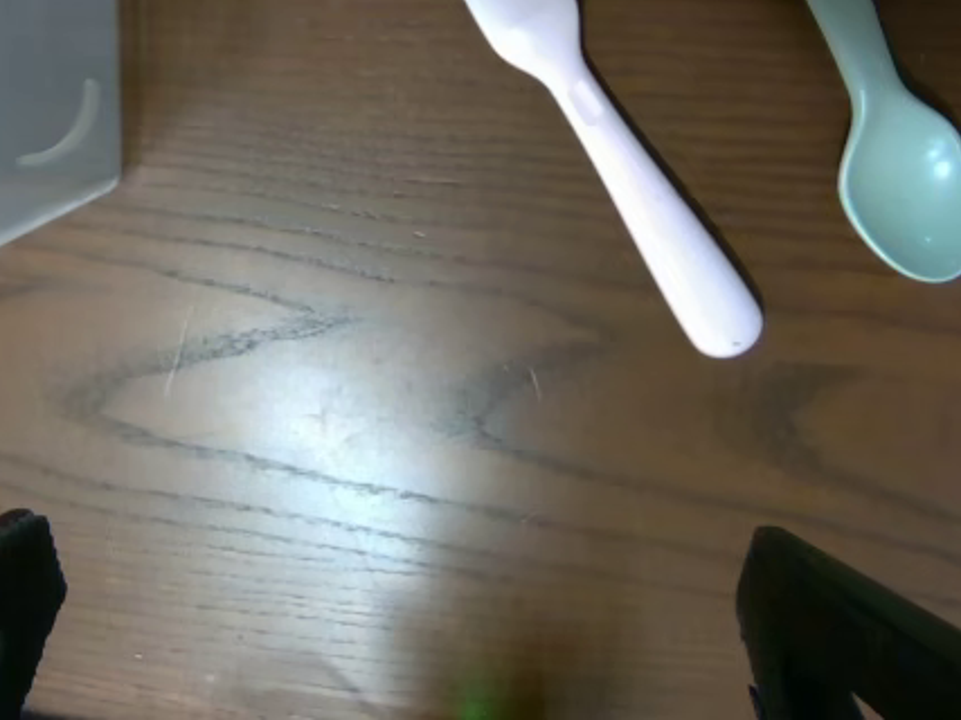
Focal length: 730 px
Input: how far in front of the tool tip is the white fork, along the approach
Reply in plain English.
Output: About 14.5 cm, forward only.
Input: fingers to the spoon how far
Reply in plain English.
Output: Around 19.3 cm, I'd say.
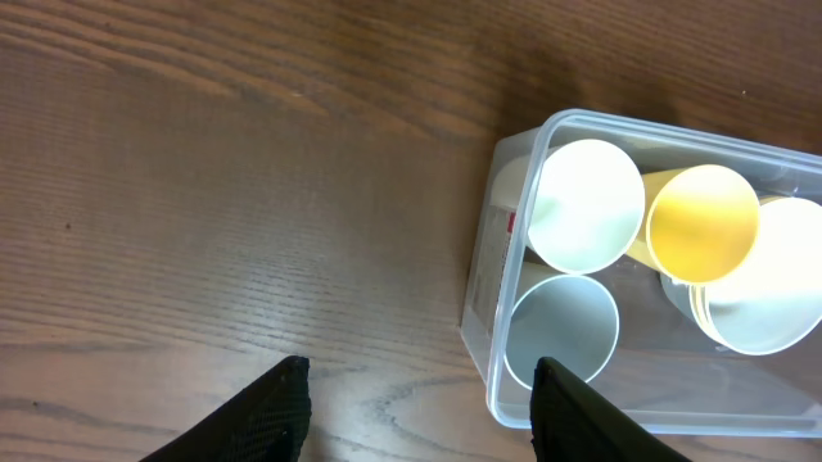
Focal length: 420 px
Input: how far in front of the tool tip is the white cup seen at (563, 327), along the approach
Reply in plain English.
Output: About 16.3 cm, forward only.
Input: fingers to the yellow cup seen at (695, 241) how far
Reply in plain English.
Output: Around 26.7 cm, I'd say.
